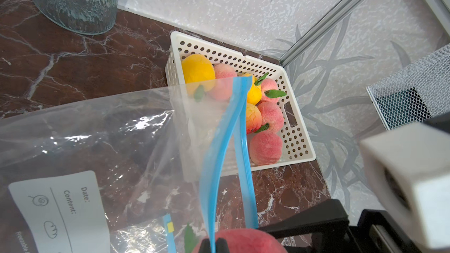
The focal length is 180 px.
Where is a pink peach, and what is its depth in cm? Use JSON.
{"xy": [253, 115], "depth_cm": 40.2}
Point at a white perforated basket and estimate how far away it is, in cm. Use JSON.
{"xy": [186, 44], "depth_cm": 35.2}
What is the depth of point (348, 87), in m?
0.595
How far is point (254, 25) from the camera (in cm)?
56.6
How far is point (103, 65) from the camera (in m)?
0.319
